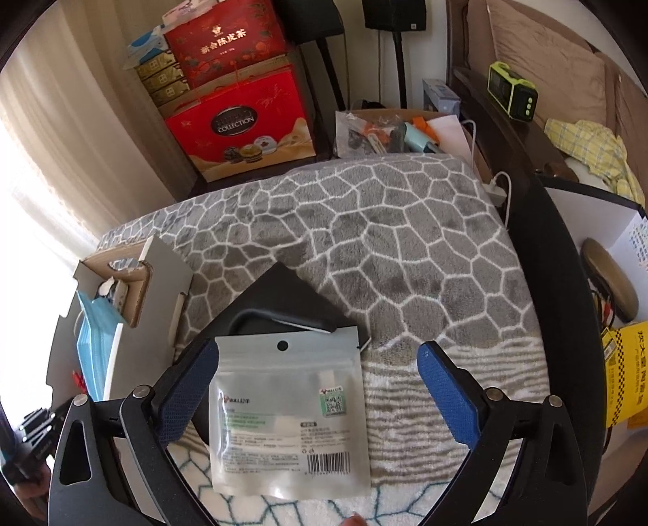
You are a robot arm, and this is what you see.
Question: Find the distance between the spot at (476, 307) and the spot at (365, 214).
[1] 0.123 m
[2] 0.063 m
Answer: 1

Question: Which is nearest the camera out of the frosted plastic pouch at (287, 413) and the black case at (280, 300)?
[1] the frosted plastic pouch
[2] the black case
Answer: 1

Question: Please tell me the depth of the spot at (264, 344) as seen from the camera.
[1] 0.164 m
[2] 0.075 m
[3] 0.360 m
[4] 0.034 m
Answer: 1

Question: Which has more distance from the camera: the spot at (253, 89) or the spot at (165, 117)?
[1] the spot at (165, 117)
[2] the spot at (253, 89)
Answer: 1

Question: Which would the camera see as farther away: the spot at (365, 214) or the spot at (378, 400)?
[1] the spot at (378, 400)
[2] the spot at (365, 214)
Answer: 2

